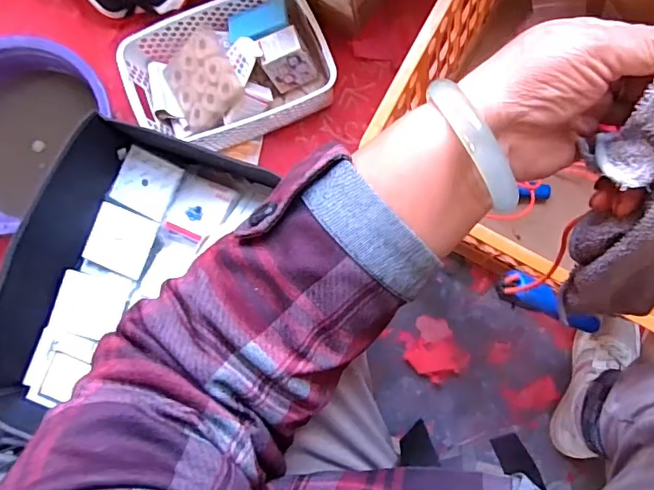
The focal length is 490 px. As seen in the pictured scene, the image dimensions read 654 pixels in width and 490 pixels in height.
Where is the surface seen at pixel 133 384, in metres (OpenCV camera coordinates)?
(-0.087, 0.066, 0.252)

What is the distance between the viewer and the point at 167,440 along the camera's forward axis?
227 mm

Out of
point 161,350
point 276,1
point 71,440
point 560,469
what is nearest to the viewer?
point 71,440

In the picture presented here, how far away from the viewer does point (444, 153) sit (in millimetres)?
224

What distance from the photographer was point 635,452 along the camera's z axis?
389mm

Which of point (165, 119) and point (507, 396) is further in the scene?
point (165, 119)

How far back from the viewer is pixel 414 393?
76.3cm

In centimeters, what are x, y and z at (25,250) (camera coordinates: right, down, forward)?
(-37.2, 0.7, 70.8)

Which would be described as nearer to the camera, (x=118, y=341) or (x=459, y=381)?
(x=118, y=341)

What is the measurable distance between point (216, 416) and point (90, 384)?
6.0 centimetres

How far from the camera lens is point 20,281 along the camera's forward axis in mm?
718

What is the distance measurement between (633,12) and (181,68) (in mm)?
704

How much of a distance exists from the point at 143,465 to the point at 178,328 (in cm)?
6.3

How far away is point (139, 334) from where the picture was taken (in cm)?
26.6

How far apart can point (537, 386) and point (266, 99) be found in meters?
0.620

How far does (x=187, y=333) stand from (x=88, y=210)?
58.1cm

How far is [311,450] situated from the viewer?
14.19 inches

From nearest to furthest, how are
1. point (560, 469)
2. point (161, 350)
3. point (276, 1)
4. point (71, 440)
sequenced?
point (71, 440) → point (161, 350) → point (560, 469) → point (276, 1)

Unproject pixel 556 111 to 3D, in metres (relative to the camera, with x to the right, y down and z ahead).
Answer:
(0.107, -0.063, 0.213)

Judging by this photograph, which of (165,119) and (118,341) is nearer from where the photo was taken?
(118,341)

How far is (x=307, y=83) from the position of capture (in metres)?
0.800

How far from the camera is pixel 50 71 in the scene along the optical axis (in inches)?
34.95

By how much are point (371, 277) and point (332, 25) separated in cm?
66.8
